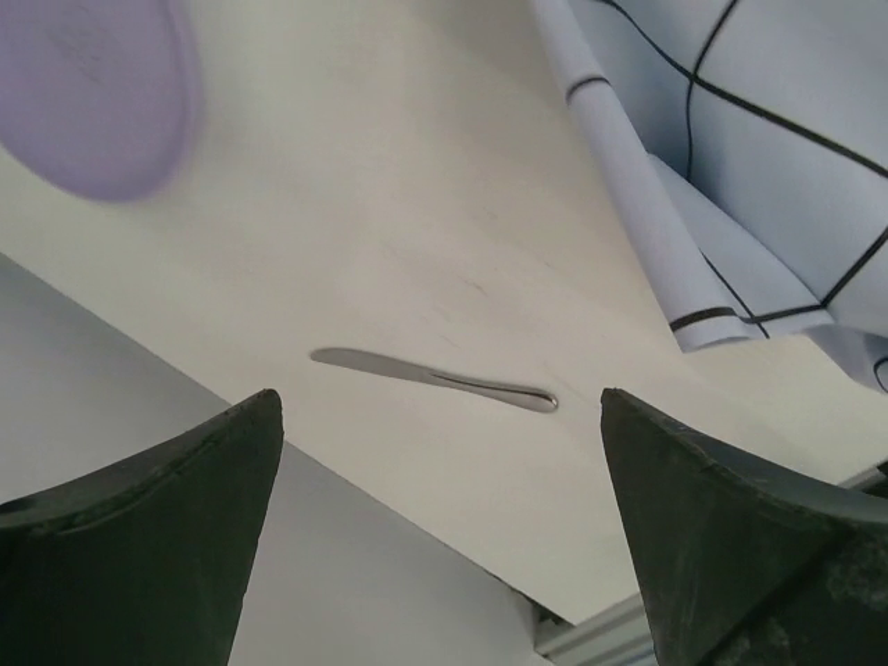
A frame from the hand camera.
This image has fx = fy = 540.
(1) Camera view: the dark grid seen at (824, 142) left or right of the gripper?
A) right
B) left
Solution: A
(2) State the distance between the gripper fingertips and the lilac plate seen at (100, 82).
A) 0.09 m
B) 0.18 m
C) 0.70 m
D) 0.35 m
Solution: D
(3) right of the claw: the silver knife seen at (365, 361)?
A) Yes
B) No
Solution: B
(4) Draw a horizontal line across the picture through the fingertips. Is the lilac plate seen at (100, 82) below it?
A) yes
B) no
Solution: B
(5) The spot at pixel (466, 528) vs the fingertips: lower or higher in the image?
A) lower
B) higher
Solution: A
